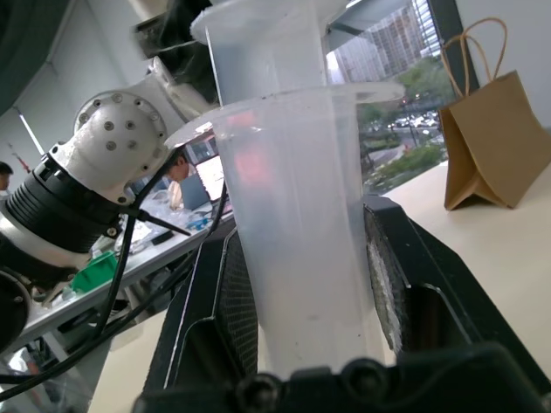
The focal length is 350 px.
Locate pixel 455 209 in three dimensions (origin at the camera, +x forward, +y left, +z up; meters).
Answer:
(0.555, -0.290, -0.004)

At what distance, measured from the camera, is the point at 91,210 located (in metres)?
0.210

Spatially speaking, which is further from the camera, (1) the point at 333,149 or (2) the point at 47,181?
(2) the point at 47,181

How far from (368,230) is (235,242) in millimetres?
32

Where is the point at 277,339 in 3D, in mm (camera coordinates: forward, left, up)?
(86, 0, -33)

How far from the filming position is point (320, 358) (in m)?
0.087

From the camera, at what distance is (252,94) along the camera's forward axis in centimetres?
8.2

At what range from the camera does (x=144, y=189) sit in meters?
0.240

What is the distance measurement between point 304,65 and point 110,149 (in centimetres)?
16.0

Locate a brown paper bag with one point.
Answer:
(485, 139)

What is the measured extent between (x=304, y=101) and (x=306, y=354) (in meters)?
0.061

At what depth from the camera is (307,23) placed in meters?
0.079

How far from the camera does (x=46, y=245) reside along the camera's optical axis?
0.204 metres

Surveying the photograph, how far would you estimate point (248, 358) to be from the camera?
0.233 ft

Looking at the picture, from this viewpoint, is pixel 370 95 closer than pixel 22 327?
Yes

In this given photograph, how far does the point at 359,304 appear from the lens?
83mm

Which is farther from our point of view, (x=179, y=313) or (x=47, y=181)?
(x=47, y=181)

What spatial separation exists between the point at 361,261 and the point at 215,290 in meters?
0.035
